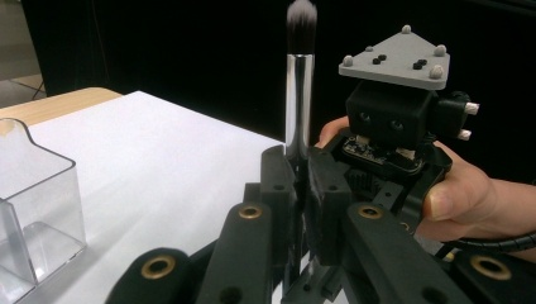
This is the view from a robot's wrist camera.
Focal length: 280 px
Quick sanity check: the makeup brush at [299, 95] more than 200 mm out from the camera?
No
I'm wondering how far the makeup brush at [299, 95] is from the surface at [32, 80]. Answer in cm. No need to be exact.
215 cm
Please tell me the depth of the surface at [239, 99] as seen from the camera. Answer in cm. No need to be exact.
104 cm
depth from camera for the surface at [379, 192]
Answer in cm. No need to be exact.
15 cm
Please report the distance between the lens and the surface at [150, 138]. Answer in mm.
397 mm
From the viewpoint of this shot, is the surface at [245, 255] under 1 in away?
No
